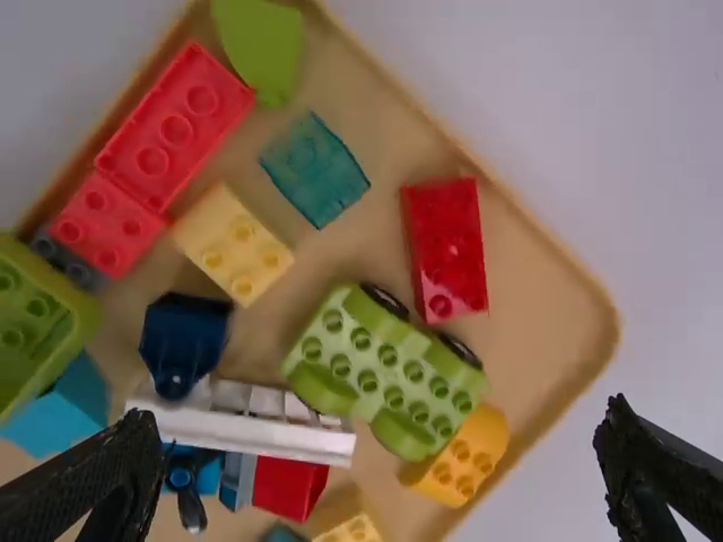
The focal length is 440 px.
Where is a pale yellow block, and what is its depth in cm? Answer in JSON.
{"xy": [234, 244], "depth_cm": 18.8}
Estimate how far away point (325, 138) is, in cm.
18.6
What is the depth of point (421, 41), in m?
0.20
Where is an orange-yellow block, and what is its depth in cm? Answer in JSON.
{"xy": [462, 457], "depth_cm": 23.3}
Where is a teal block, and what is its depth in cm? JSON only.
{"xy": [314, 169], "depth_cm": 18.8}
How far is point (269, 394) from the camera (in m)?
0.22
